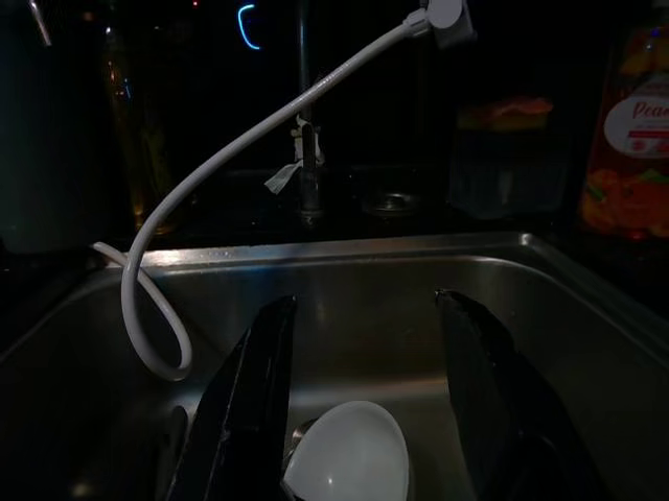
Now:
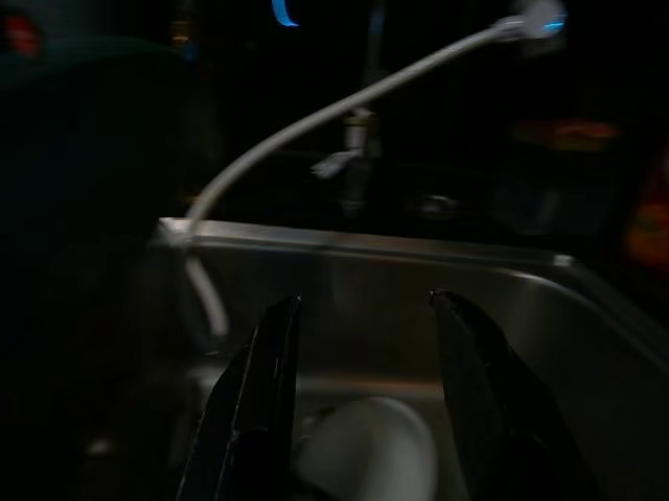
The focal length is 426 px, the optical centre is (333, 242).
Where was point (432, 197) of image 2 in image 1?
[389, 196]
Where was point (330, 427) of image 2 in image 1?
[313, 439]
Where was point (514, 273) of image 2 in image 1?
[478, 259]
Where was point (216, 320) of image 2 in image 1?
[184, 350]
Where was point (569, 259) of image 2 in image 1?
[527, 237]
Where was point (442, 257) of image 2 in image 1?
[403, 253]
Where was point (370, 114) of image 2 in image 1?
[304, 124]
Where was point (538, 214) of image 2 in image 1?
[494, 197]
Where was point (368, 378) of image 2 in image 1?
[351, 384]
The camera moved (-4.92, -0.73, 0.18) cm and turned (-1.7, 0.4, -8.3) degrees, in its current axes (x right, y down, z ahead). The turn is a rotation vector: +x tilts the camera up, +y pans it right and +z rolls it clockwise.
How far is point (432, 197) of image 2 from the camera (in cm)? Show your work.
Same point in image 1: (389, 196)
Lens distortion: small
Without the rotation = (389, 196) rotated by (1.7, -0.4, 8.3) degrees = (393, 192)
Parallax in x = 393 - 432 = -39 px
Pixels from centre = 393 - 333 = 60 px
Depth = (focal length × move right - pixels from centre × move ahead) / parallax = (426 × (-4.92) - 60 × 0.18) / (-39) = (-2095.92 - 10.8) / (-39) = -2106.72 / (-39) = 54.0 cm
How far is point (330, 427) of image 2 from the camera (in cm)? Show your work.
Same point in image 1: (313, 439)
Lens distortion: small
Without the rotation = (313, 439) rotated by (1.7, -0.4, 8.3) degrees = (283, 419)
Parallax in x = 283 - 330 = -47 px
Pixels from centre = 283 - 333 = -50 px
Depth = (focal length × move right - pixels from centre × move ahead) / parallax = (426 × (-4.92) - (-50) × 0.18) / (-47) = (-2095.92 - (-9)) / (-47) = -2086.92 / (-47) = 44.4 cm
